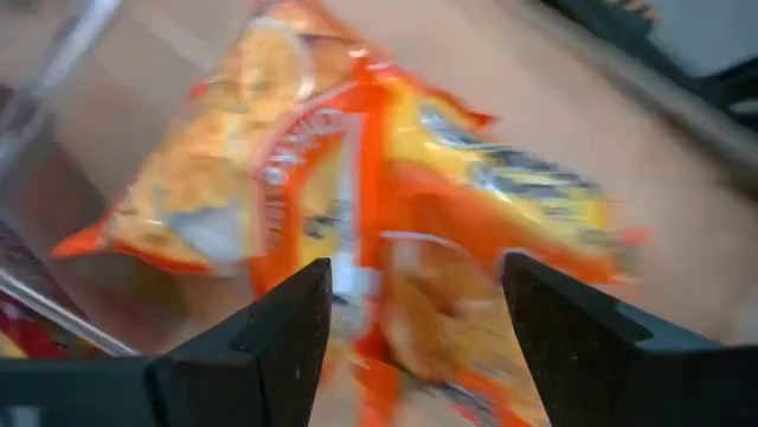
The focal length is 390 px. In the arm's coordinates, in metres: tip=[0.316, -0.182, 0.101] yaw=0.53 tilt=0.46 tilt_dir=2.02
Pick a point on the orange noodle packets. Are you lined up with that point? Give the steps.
Orange noodle packets: at (368, 202)
Where the gripper would land: (389, 262)
Offset right in the picture ≈ -0.013 m
Offset up in the picture ≈ 0.026 m
Picture right, in the arm's axes = (cos(yaw), sin(yaw)) = (cos(0.53), sin(0.53)) = (0.863, 0.506)
Picture up, in the arm's axes = (-sin(yaw), cos(yaw)) = (-0.506, 0.863)
Move = offset right × picture right + offset up × picture up = -0.013 × (0.863, 0.506) + 0.026 × (-0.506, 0.863) = (-0.024, 0.016) m
New position = tip + move = (0.316, -0.182) + (-0.024, 0.016) = (0.292, -0.166) m
Distance to move = √((-0.024)² + 0.016²) = 0.029 m
Lined up (within 0.02 m)? 0.029 ≥ 0.02, so no
